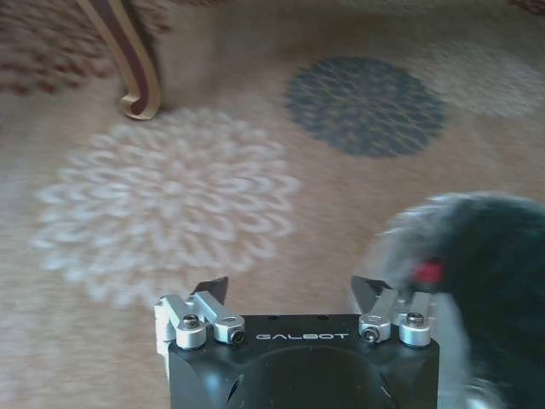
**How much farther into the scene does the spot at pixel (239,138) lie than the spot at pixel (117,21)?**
13.9 centimeters

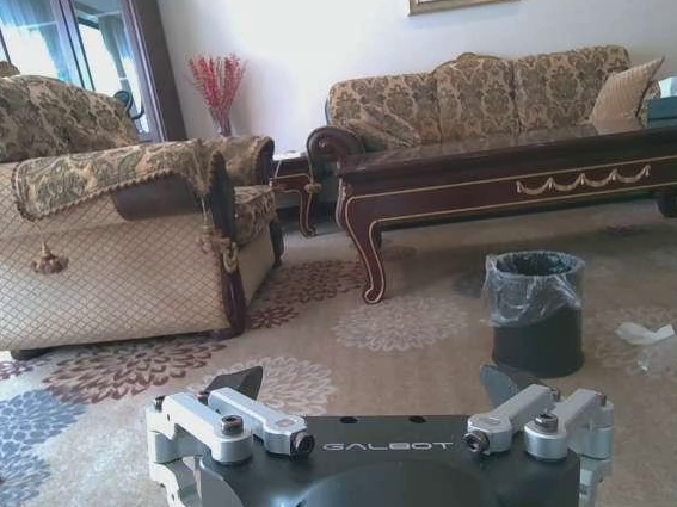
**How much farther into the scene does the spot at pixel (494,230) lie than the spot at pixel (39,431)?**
133.8 centimeters

